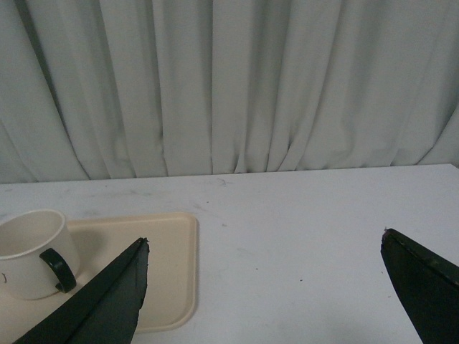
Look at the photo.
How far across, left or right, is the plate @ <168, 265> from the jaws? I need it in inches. 4 inches left, roughly.
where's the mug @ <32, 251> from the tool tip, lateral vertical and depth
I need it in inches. About 10 inches left, 7 inches down and 7 inches forward.
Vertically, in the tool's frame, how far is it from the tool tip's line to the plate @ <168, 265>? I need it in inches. It's 10 inches down.
